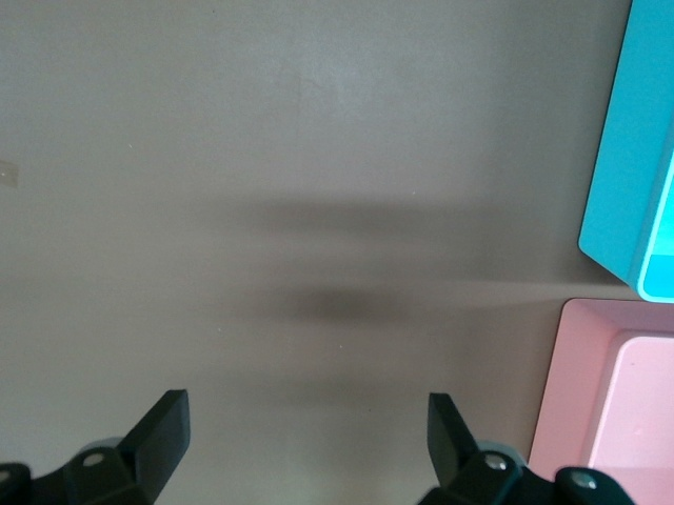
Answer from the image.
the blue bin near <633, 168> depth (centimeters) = 31.1
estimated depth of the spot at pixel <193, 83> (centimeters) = 35.4
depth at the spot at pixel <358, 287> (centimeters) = 40.5
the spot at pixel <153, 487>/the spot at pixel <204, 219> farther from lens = spot at pixel <204, 219>
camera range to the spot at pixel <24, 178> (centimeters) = 38.0
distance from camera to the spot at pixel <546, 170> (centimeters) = 37.0
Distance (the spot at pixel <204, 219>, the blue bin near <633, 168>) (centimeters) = 36.4
